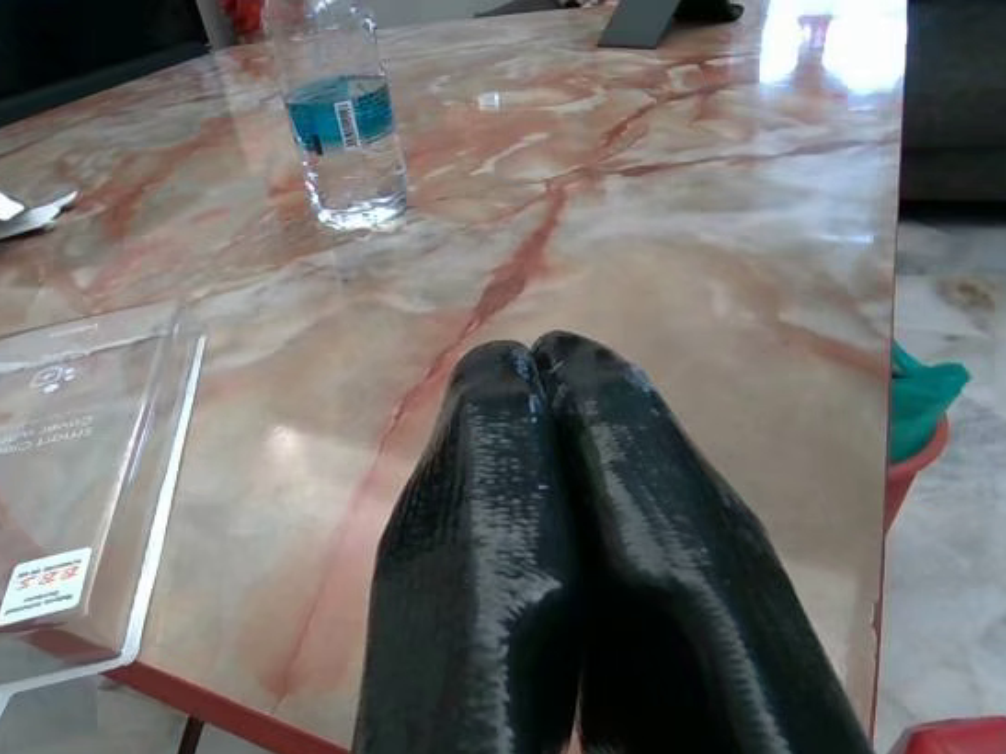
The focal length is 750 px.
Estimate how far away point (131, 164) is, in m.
0.573
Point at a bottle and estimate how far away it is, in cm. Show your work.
Pixel: (331, 78)
Edges: (290, 120), (389, 99)
Size in the image = √((389 - 290)² + (120 - 99)²) = 101 px
True size ≈ 4.7 cm
Distance = focal length · true size / size in the image = 750 · 4.7 / 101 = 34.9 cm
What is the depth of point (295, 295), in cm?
33.1
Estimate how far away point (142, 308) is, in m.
0.345
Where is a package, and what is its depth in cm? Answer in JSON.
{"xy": [26, 495], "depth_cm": 24.0}
